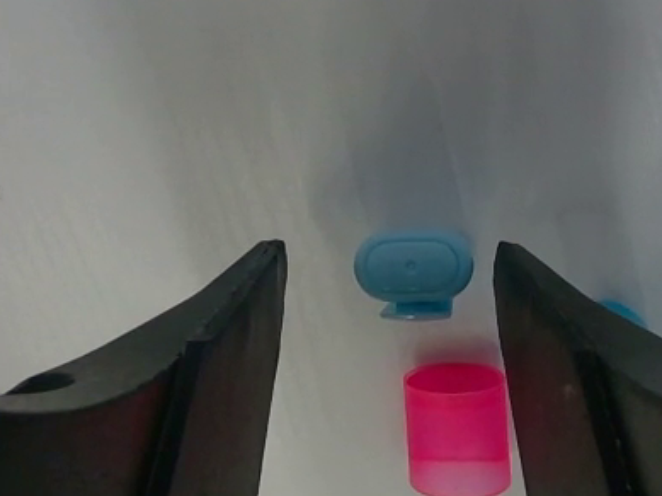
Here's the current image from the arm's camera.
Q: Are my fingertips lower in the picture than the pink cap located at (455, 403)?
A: no
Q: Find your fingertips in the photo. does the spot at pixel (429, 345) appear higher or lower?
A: lower
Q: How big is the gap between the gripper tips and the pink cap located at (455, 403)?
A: ~0.043 m
